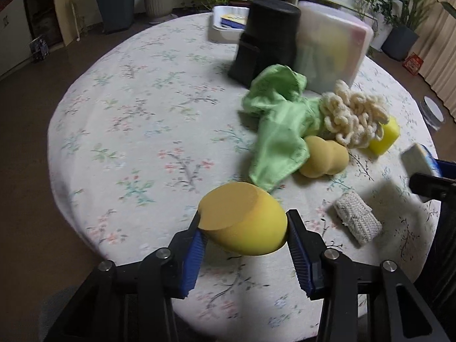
Is the yellow egg-shaped sponge at (x=241, y=233) to the right of the woven white scrubber or to the left of it, in the image?
Answer:
Left.
In camera depth, does carrying the woven white scrubber to the yellow egg-shaped sponge at (x=241, y=233) take it farther from the lens or closer to the lens?
Answer:
Closer.
Destination is the black container at (x=267, y=38). Moving the white tray at (x=226, y=35) there: closer to the camera or farther from the camera?
Answer:
Closer.
To reach the yellow egg-shaped sponge at (x=241, y=233), which way would the cream chenille mitt need to slide across the image, right or left?
Answer:
Left.
Seen from the wrist camera, is moving the green cloth at (x=281, y=124) toward the woven white scrubber a move to the right or to the left?
Answer:
Right.
The gripper's maximum opening is 4 inches. Is the yellow egg-shaped sponge at (x=241, y=233) too wide to go between the fingers?
Answer:
No.
Which way, up or down in the image, would the woven white scrubber have to slide to end up at the black container at (x=267, y=38)?
Answer:
Up.
